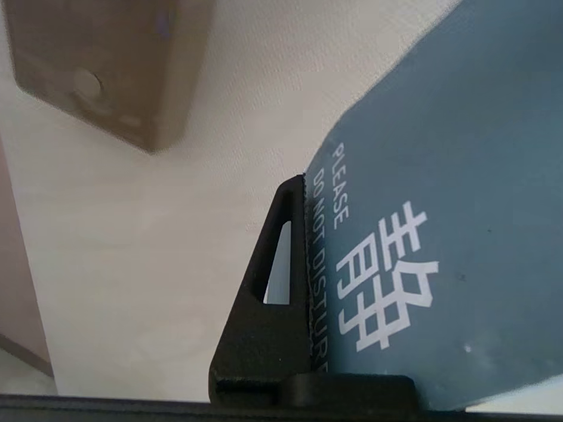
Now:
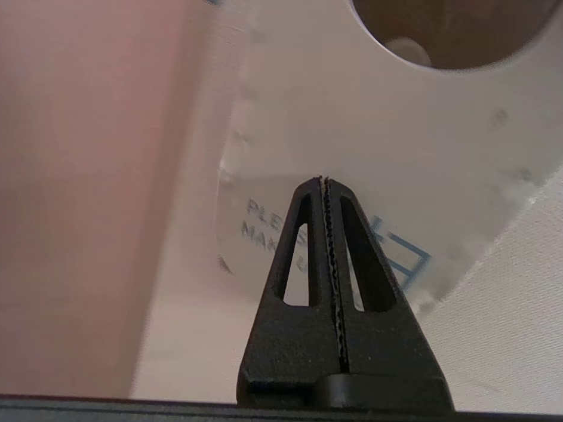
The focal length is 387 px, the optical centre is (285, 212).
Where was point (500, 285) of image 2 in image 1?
[305, 135]
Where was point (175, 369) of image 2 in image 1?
[62, 216]
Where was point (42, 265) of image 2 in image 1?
out of view
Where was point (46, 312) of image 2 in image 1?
out of view
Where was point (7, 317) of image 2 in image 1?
out of view
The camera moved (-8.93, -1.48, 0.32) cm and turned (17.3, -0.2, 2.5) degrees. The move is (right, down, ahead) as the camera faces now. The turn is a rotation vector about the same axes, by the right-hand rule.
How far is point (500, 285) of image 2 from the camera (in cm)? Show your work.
In image 1: (305, 135)
Lens distortion: small
With the camera's turn undone = (305, 135) rotated by (-17.3, 0.2, -2.5) degrees = (305, 252)
Parallax in x = 305 − 500 = -195 px
Pixels from centre = 305 − 285 = 20 px
Depth = (focal length × move right − pixels from centre × move ahead) ÷ parallax = (387 × (-8.93) − 20 × 0.32) ÷ (-195) = (-3455.91 − 6.4) ÷ (-195) = -3462.31 ÷ (-195) = 17.8 cm
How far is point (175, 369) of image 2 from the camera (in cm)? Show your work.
In image 1: (62, 216)
Lens distortion: small
With the camera's turn undone = (62, 216) rotated by (-17.3, 0.2, -2.5) degrees = (55, 347)
Parallax in x = 55 − 175 = -120 px
Pixels from centre = 55 − 285 = -230 px
Depth = (focal length × move right − pixels from centre × move ahead) ÷ parallax = (387 × (-8.93) − (-230) × 0.32) ÷ (-120) = (-3455.91 − (-73.6)) ÷ (-120) = -3382.31 ÷ (-120) = 28.2 cm
